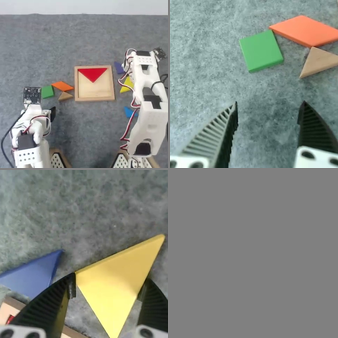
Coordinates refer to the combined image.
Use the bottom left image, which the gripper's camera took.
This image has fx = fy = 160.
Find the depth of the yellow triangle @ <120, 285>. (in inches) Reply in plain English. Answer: Roughly 4.5 inches from the viewpoint.
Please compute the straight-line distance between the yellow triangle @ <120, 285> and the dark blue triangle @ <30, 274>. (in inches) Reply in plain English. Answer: It comes to 2.7 inches.
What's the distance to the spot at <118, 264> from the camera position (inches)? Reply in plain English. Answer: Around 4.2 inches.
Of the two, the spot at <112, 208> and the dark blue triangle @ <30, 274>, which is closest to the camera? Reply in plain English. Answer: The spot at <112, 208> is closest.
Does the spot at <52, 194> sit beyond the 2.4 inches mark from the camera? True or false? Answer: True
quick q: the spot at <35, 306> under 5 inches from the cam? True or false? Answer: True
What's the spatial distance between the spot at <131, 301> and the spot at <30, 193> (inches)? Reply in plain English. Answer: Just about 4.1 inches.
